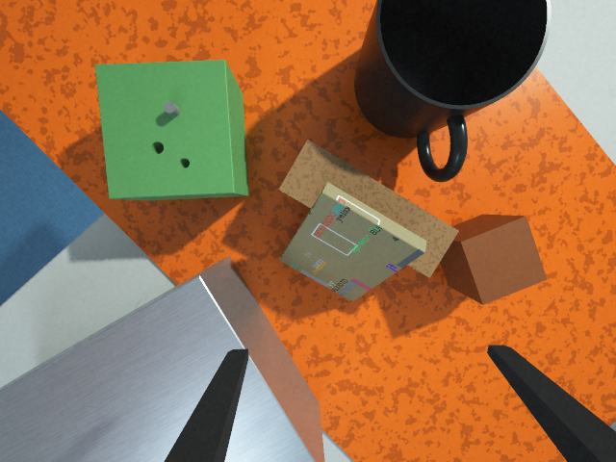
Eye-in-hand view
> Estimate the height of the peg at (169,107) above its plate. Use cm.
About 0.7 centimeters.
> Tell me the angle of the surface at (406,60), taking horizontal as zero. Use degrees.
About 0 deg.
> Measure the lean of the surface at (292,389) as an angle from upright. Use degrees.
About 0 deg.
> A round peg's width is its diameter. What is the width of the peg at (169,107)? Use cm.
About 0.7 centimeters.
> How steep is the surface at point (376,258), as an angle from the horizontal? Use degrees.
About 48 deg.
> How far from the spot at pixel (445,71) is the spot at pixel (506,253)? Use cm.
About 15.9 centimeters.
